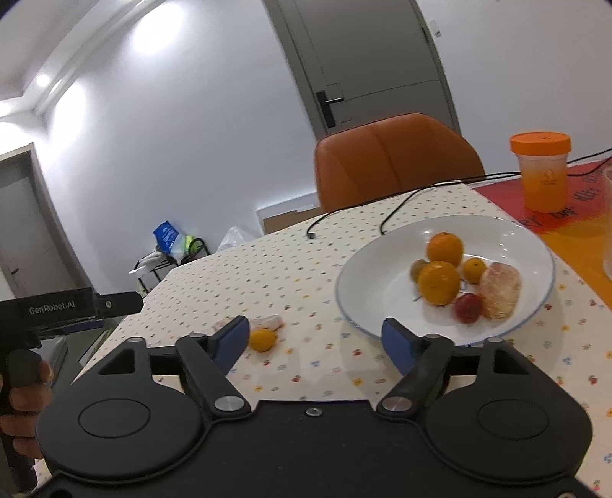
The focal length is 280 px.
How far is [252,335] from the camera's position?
11.03 inches

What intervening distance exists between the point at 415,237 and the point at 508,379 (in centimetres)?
28.2

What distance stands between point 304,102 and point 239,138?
467 mm

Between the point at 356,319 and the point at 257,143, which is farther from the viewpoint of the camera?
the point at 257,143

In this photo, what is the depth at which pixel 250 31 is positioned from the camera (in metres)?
1.348

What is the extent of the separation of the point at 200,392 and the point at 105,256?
287.6 centimetres

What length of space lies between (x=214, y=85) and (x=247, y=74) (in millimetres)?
227

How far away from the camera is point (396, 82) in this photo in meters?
1.430

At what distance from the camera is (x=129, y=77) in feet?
4.854

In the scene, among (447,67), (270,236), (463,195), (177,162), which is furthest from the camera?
(177,162)

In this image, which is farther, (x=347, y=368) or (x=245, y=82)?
(x=245, y=82)

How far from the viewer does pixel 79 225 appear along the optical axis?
2060 millimetres

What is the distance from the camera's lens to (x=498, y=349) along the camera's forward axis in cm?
7.4

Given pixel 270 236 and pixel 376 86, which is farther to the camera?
pixel 376 86

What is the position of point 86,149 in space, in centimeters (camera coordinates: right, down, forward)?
(-194.6, -89.3, 173.4)

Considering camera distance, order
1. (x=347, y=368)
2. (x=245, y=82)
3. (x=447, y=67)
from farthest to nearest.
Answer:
(x=245, y=82)
(x=447, y=67)
(x=347, y=368)

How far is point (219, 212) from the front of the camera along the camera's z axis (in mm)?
1897

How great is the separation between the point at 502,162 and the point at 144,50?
239.4cm

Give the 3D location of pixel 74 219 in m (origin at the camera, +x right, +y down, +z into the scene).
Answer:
(-2.320, -0.340, 2.029)

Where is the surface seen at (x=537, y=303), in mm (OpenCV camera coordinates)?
(157, 35, 154)

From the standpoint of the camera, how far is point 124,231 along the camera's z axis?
203.6cm

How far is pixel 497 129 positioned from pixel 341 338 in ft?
4.421

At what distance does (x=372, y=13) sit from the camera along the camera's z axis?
1.239 m
